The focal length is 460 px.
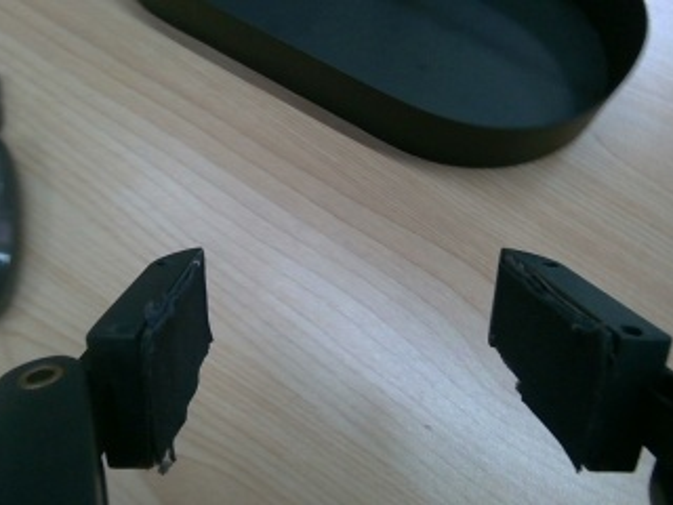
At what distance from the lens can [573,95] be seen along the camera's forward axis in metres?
0.24

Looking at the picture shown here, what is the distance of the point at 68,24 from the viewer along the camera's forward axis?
0.24m

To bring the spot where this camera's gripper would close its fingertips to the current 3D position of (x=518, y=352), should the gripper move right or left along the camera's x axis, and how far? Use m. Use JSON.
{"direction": "right", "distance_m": 0.033}

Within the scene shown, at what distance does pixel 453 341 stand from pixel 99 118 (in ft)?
0.64

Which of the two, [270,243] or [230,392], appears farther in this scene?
[270,243]

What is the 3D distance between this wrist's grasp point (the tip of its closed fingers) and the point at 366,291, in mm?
79

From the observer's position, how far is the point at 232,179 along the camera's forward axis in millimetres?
208

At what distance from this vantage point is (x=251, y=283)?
0.619 ft

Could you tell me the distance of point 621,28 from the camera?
24.2 centimetres

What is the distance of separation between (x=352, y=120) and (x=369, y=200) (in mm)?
43

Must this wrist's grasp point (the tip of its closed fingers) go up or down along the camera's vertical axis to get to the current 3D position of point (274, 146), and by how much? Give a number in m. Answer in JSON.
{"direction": "up", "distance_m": 0.057}

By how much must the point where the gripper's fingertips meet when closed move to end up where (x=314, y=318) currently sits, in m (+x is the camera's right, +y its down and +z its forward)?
(-0.011, 0.020, 0.071)

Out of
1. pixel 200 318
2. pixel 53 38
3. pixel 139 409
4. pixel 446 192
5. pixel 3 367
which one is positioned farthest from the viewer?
pixel 53 38

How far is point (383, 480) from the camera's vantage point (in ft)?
0.53

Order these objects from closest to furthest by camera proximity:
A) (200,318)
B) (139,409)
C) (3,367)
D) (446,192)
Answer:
(139,409)
(200,318)
(3,367)
(446,192)

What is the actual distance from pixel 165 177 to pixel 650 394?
194 mm

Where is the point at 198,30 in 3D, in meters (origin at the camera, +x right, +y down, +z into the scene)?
(-0.072, -0.116, 0.235)

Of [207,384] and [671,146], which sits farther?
[671,146]

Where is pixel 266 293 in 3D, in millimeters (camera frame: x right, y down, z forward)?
(-29, 17, 187)

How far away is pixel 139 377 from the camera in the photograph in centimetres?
6.5

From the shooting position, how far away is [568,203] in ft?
0.70

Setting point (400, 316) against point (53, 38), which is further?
point (53, 38)

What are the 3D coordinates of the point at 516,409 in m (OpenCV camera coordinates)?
(0.067, 0.059, 0.175)

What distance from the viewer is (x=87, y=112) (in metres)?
0.22

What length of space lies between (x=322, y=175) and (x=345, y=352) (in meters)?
0.08

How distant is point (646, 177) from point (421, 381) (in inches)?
5.77

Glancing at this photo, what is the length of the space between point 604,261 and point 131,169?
214 millimetres
